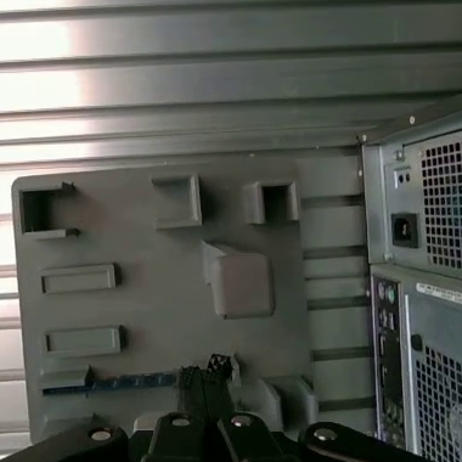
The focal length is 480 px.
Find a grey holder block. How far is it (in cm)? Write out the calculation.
Location: (238, 277)
Endpoints: (237, 251), (240, 318)
Size in pixels = √((240 - 237)² + (318 - 251)²) = 67 px
Real size ≈ 3.2 cm
Distance = focal length · real size / size in pixels = 480 · 3.2 / 67 = 22.9 cm
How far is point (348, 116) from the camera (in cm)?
38.0
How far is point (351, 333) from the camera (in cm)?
37.4
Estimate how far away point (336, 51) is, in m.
0.384
